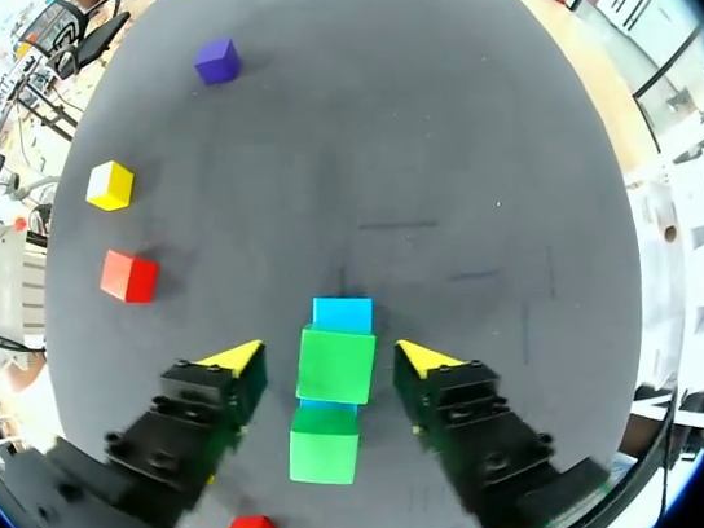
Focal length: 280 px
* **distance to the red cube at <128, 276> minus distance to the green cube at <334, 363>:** 28 millimeters
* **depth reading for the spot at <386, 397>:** 158 millimeters
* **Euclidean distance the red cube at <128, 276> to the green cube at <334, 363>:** 141 millimeters
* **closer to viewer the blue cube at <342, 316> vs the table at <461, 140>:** the blue cube
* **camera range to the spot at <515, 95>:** 189 millimeters
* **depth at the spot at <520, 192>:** 177 millimeters
